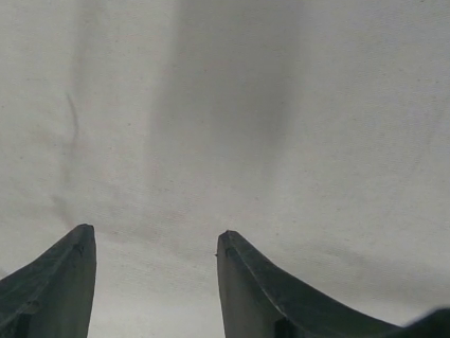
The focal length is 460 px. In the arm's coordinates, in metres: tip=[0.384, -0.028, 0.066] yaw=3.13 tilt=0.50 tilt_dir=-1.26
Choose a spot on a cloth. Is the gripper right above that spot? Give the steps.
Cloth: pixel (329, 88)
Where the gripper would land: (176, 181)
Offset right in the picture: about 0.057 m
Offset up in the picture: about 0.042 m
Picture right, in the arm's axes = (cos(yaw), sin(yaw)) = (cos(3.13), sin(3.13)) = (-1.000, 0.012)
Picture up, in the arm's axes = (-sin(yaw), cos(yaw)) = (-0.012, -1.000)
Move = offset right * picture right + offset up * picture up = 0.057 * (-1.000, 0.012) + 0.042 * (-0.012, -1.000) = (-0.058, -0.041) m
New position = tip + move = (0.384, -0.028) + (-0.058, -0.041) = (0.326, -0.069) m
Distance to move = sqrt((-0.058)^2 + (-0.041)^2) = 0.071 m
Lined up (within 0.02 m)? 0.071 >= 0.02, so no
